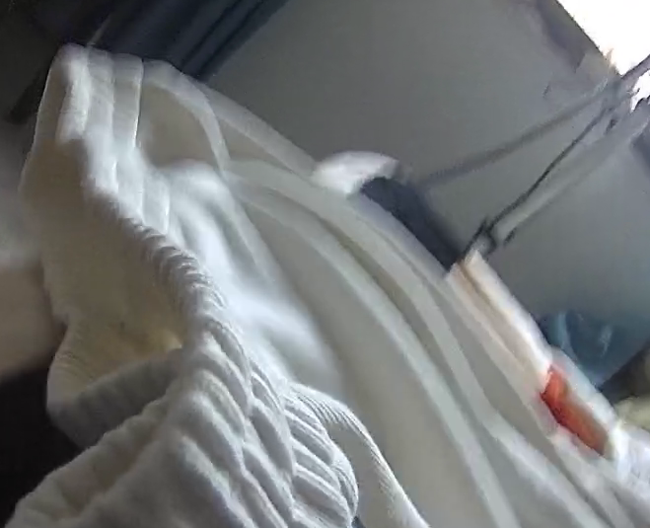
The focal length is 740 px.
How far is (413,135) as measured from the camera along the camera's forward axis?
1742mm

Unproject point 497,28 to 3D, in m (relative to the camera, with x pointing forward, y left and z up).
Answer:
(1.657, -0.415, 0.560)

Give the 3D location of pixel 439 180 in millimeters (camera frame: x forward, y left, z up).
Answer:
(1674, -263, 193)

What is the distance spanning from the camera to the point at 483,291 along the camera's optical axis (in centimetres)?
60.2

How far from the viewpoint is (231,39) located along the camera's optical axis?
1729 mm

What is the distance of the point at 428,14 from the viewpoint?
1.689 meters

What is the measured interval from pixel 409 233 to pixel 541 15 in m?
1.341

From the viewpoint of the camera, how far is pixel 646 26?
1693 mm

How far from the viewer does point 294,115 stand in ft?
5.953

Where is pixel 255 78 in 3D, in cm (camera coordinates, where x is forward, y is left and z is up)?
(181.9, 16.6, 46.9)

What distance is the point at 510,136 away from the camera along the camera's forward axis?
1683mm

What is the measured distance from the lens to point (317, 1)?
5.725 feet

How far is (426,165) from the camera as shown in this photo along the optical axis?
1742mm
